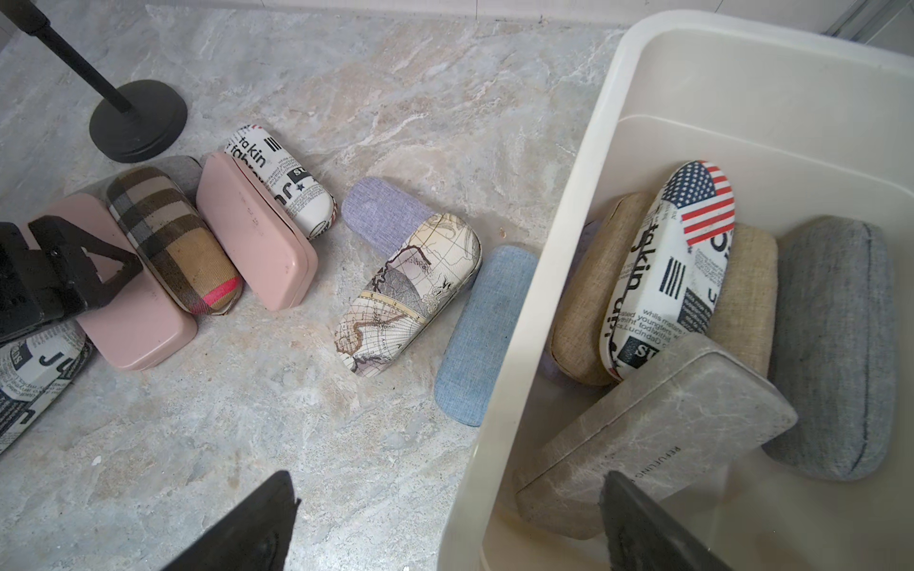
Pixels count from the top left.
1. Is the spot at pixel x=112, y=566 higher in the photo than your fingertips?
No.
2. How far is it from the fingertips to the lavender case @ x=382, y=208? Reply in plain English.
The gap between the jaw tips and the lavender case @ x=382, y=208 is about 27.5 cm.
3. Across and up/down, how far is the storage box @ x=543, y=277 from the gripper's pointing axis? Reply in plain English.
In the gripper's frame, pointing the fingers straight at the storage box @ x=543, y=277 calls for a shift of 4.3 cm right and 3.4 cm up.
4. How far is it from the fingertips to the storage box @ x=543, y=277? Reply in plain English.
The gap between the jaw tips and the storage box @ x=543, y=277 is about 8.8 cm.
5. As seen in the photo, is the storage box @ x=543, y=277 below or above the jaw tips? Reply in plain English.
The storage box @ x=543, y=277 appears above the jaw tips in the photo.
